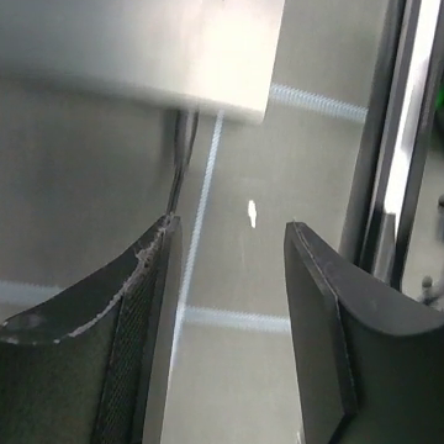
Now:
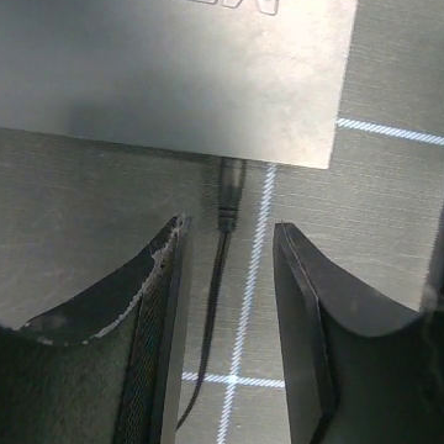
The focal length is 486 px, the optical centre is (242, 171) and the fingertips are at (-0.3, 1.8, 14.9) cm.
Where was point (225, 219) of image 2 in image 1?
[179, 164]
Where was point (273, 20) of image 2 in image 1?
out of view
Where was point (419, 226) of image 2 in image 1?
[338, 179]
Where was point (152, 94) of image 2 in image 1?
[124, 48]
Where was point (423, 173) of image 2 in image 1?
[341, 134]
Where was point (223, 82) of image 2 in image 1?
[182, 42]
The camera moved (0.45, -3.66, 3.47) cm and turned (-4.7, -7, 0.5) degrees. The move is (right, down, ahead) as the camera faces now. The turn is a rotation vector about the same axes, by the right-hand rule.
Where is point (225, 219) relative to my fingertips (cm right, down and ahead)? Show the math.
In image 1: (179, 164)
Lens distortion: small
Corrected for the turn = (179, 164) rotated by (4.7, 7, -0.5) degrees = (238, 124)
Shift in y = 124 - 219 = -95 px
Pixels from centre = 124 - 171 = -47 px
Depth = (focal length * move down - pixels from centre * move ahead) / shift = (486 * (-3.66) - (-47) * 3.47) / (-95) = (-1778.76 - (-163.09)) / (-95) = -1615.67 / (-95) = 17.0 cm
Right of the camera = (x - centre x) * depth / focal length = (225 - 242) * 17.0 / 486 = -0.6 cm
Down from the camera = (y - centre y) * depth / focal length = (219 - 171) * 17.0 / 486 = 1.7 cm
From the fingertips = (right, down, depth) - fingertips = (-0.6, 1.7, 17.0) - (-0.3, 1.8, 14.9) = (-0.3, -0.1, 2.1) cm
Between the fingers? maybe
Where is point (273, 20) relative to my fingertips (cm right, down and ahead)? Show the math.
In image 1: out of view, so can't triangulate
Estimated depth ~ 14.2 cm
Right of the camera = (x - centre x) * depth / focal length = (273 - 242) * 14.2 / 486 = 0.9 cm
Down from the camera = (y - centre y) * depth / focal length = (20 - 171) * 14.2 / 486 = -4.4 cm
From the fingertips = (right, down, depth) - fingertips = (0.9, -4.4, 14.2) - (-0.3, 1.8, 14.9) = (1.2, -6.2, -0.7) cm
Between the fingers? no
